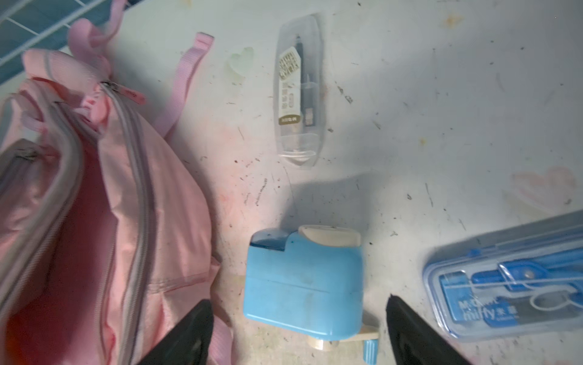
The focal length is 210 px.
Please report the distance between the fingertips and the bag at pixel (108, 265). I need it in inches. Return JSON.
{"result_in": 7}
